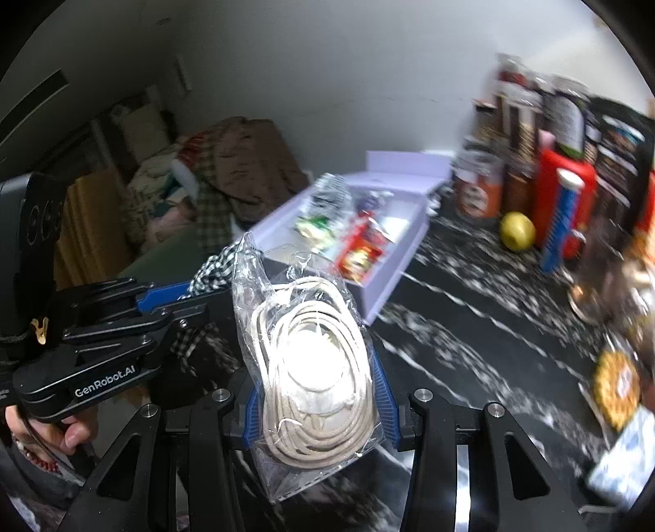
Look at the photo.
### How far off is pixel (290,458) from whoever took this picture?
8.7 cm

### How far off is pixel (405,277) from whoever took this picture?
31.7 cm

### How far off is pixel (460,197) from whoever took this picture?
36.4 cm

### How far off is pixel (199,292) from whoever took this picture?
14.6 cm

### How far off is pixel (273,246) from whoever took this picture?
42.7 cm

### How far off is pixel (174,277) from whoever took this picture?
101.2 cm

